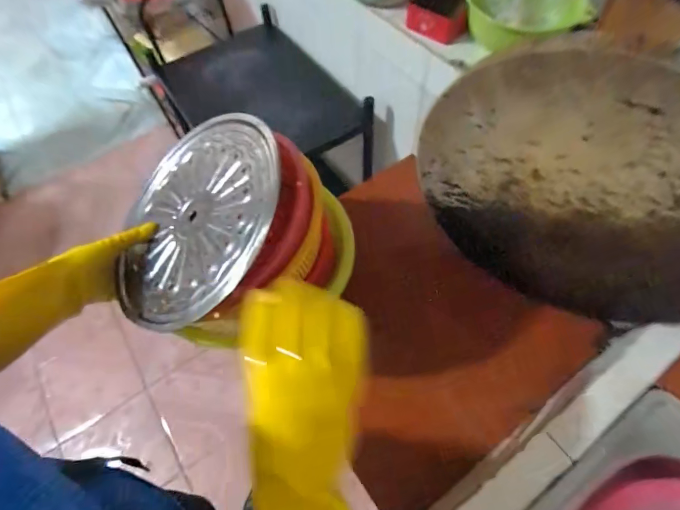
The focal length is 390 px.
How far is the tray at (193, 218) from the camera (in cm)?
51.1
